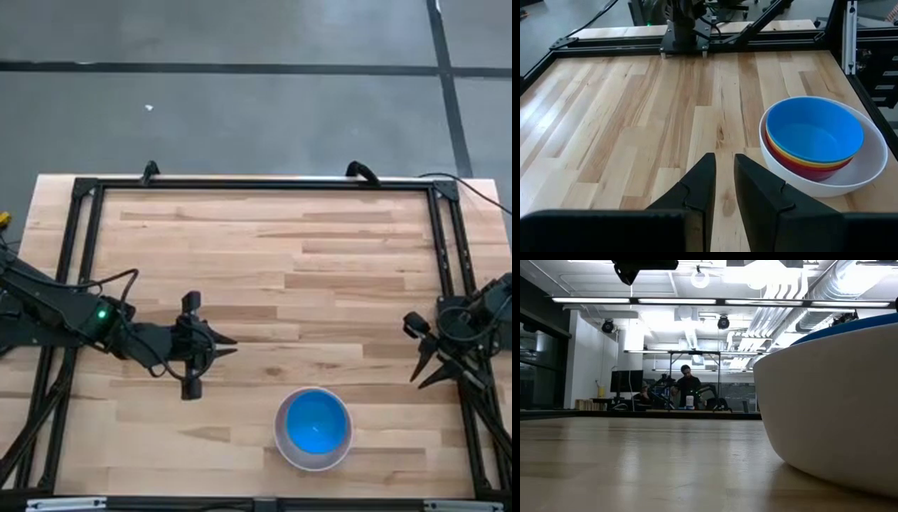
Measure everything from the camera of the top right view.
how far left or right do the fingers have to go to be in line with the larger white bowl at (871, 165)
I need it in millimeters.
It comes to 202 millimeters to the right.
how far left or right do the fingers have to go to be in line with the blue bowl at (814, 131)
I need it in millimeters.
It comes to 160 millimeters to the right.
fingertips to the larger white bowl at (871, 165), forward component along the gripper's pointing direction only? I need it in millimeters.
Approx. 158 millimeters.
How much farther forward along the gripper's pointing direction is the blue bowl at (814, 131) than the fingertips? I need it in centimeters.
I'd say 23.2 centimeters.
